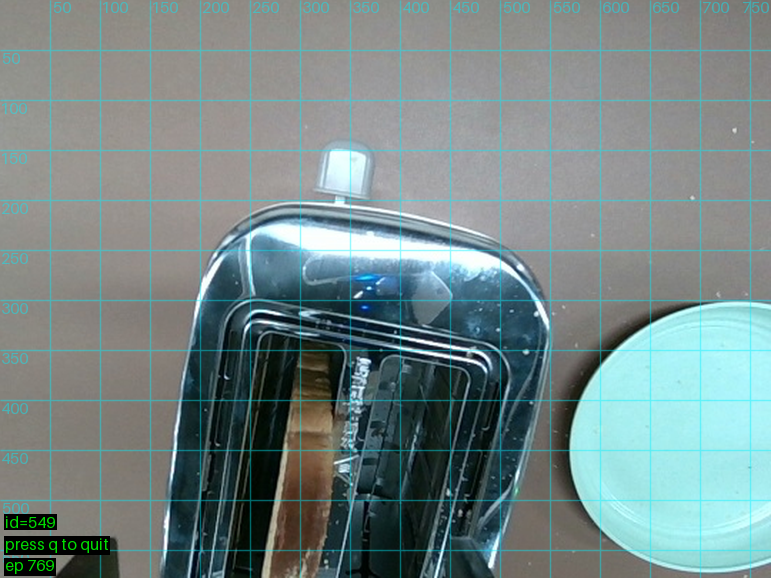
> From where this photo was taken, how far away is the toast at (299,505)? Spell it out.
Twenty centimetres.
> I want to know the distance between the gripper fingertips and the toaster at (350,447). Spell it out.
Eight centimetres.
